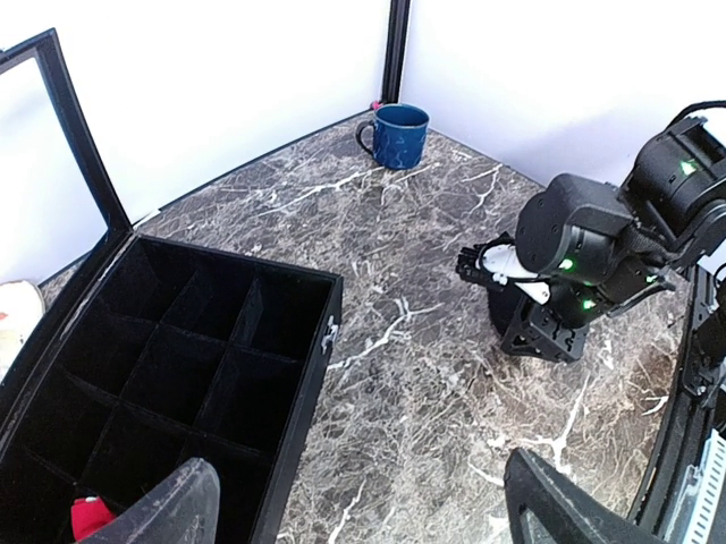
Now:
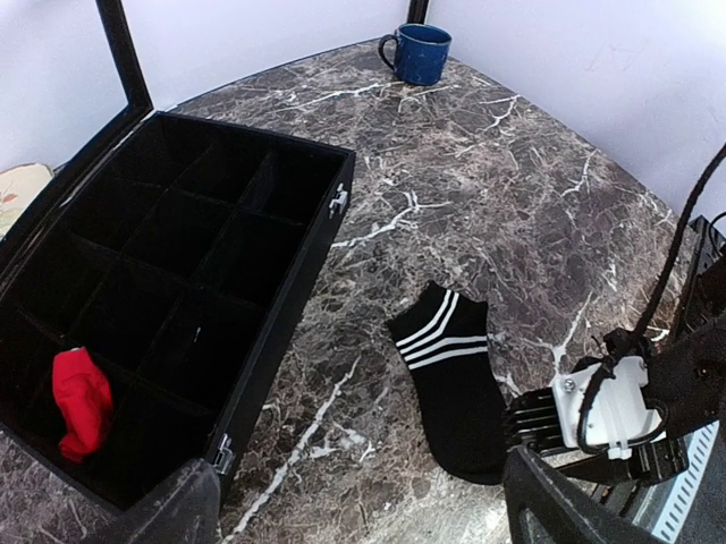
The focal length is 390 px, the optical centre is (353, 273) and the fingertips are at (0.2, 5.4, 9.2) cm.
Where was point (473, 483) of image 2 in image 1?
out of view
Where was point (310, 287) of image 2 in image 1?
[310, 415]
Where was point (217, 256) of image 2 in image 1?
[216, 399]
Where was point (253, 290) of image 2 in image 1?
[255, 435]
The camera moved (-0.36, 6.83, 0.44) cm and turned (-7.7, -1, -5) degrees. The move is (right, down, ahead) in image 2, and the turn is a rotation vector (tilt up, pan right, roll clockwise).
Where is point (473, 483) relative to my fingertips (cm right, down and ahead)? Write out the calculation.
In image 1: out of view, so can't triangulate
Estimated depth: about 26.9 cm
Right of the camera: about 9.6 cm
Down from the camera: about 16.7 cm
From the fingertips = (right, down, depth) - fingertips = (9.6, 16.7, 26.9) - (0.2, 5.4, 9.2) = (9.4, 11.3, 17.7) cm
Is that point where the fingertips would close? no
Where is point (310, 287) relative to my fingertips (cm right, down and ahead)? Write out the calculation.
In image 1: (310, 415)
Lens distortion: too large to triangulate
Estimated depth: about 34.2 cm
Right of the camera = (x - centre x) * depth / focal length = (310 - 353) * 34.2 / 390 = -3.8 cm
Down from the camera = (y - centre y) * depth / focal length = (287 - 273) * 34.2 / 390 = 1.2 cm
From the fingertips = (right, down, depth) - fingertips = (-3.8, 1.2, 34.2) - (0.2, 5.4, 9.2) = (-4.0, -4.2, 25.0) cm
Is that point where the fingertips would close? no
